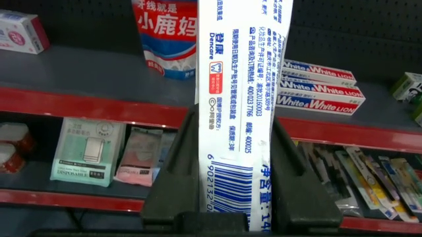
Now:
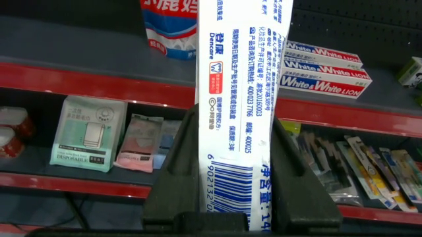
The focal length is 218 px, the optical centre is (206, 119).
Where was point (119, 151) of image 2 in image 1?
[118, 166]
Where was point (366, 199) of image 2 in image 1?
[366, 209]
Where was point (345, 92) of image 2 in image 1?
[340, 109]
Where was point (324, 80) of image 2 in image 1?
[319, 99]
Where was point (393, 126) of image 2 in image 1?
[389, 142]
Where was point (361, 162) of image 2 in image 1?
[361, 172]
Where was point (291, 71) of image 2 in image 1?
[286, 91]
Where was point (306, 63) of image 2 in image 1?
[301, 82]
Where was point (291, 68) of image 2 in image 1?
[286, 88]
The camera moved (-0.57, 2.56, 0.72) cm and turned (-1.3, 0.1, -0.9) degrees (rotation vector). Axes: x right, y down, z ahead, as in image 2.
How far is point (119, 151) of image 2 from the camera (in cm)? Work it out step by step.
In image 1: (118, 166)
Lens distortion: small
Corrected for the turn = (118, 166) rotated by (1.3, -0.1, 0.9) degrees = (117, 159)
Disparity in y = 159 − 151 = 8 px, too small to triangulate
Depth by eye ≈ 71.8 cm
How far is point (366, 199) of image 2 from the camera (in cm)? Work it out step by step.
In image 1: (366, 209)
Lens distortion: small
Corrected for the turn = (366, 209) rotated by (1.3, -0.1, 0.9) degrees = (363, 206)
Disparity in y = 206 − 199 = 7 px, too small to triangulate
Depth by eye ≈ 71.4 cm
